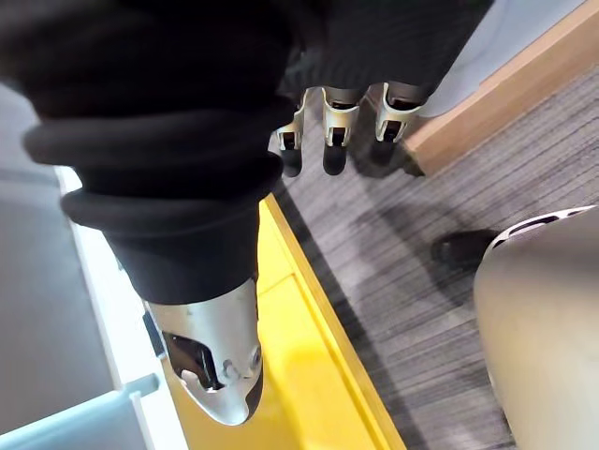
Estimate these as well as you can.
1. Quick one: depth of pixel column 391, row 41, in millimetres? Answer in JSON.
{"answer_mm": 70}
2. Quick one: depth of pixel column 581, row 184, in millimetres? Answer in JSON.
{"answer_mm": 480}
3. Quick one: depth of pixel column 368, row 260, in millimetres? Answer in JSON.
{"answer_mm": 668}
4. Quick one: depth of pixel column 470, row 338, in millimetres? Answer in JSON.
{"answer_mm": 559}
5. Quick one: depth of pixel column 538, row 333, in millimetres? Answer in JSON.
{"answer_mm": 100}
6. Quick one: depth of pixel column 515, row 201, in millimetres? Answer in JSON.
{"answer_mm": 529}
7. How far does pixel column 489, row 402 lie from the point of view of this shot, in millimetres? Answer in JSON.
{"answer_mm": 539}
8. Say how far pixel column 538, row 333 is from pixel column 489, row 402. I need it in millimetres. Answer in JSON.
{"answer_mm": 598}
